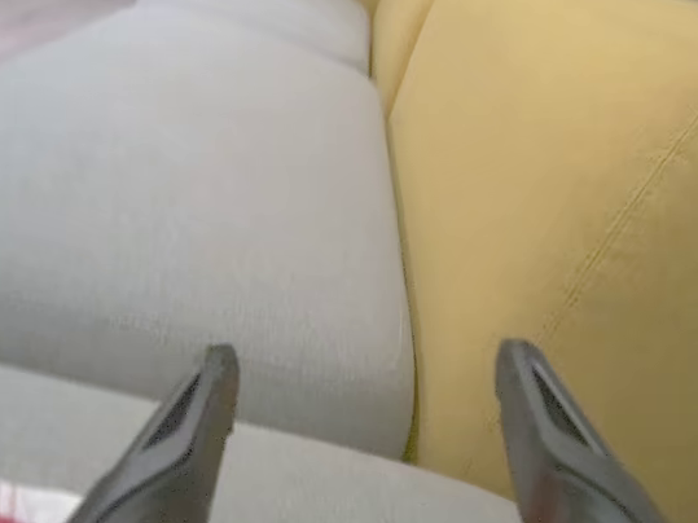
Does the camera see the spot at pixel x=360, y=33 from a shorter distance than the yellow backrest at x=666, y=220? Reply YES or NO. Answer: NO.
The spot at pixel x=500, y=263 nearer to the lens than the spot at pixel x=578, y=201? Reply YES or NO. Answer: NO.
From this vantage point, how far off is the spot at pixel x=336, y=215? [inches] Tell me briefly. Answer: 28.5 inches.
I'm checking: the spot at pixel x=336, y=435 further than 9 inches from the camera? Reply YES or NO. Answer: YES.
